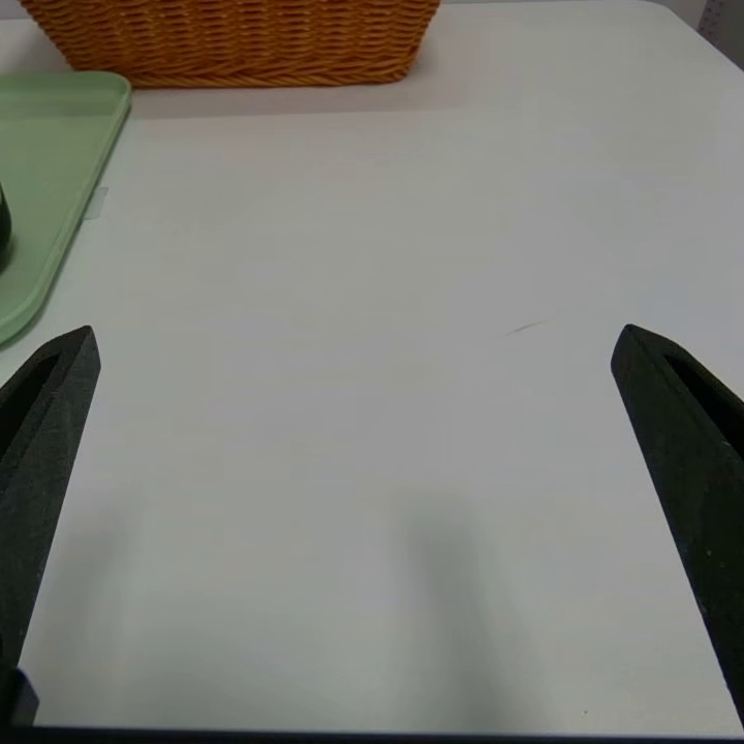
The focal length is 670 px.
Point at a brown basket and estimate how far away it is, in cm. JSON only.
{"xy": [173, 42], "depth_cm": 41.9}
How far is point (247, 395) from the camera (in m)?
0.248
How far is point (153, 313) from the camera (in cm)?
28.2
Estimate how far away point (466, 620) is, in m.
0.185
